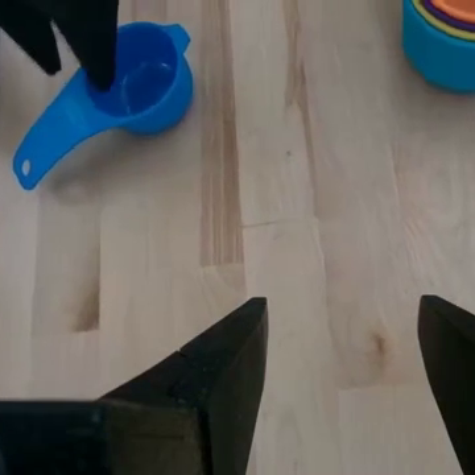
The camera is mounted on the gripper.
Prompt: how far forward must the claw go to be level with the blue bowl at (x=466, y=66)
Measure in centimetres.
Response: 14.0 centimetres

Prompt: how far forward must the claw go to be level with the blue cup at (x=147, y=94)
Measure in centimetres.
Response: 20.5 centimetres

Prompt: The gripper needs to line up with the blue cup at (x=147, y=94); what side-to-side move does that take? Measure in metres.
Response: Left 0.114 metres

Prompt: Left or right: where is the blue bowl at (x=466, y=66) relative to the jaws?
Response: Right

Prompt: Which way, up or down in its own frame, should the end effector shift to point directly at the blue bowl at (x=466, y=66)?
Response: Up

